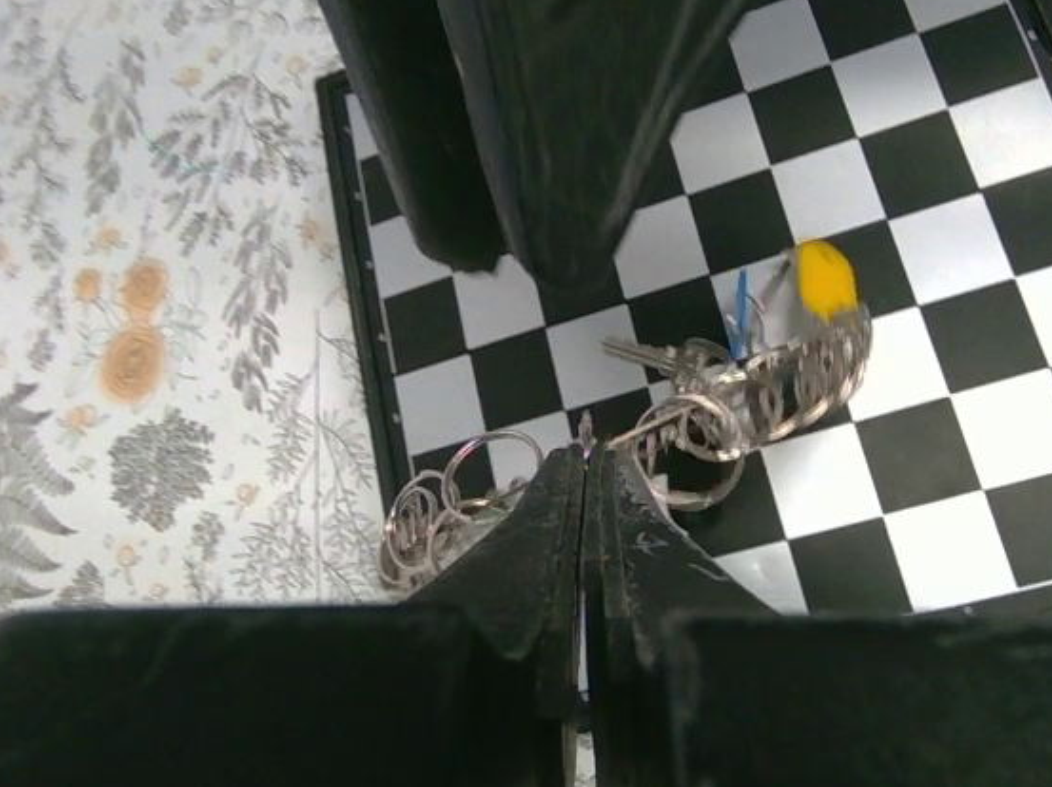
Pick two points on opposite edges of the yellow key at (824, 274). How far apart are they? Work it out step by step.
Physical size ≈ 3.0 cm
Edge pixels: (819, 242), (832, 317)
Size in the image = sqrt((832 - 819)^2 + (317 - 242)^2) = 76 px
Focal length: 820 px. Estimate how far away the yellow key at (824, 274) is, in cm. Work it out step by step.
Distance from the camera = focal length * physical size / size in the image = 820 * 3.0 / 76 = 32.4 cm
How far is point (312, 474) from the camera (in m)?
0.380
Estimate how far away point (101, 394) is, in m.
0.421
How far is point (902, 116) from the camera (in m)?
0.321
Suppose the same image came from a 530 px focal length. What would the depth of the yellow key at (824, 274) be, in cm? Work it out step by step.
Distance from the camera = focal length * physical size / size in the image = 530 * 3.0 / 76 = 20.9 cm
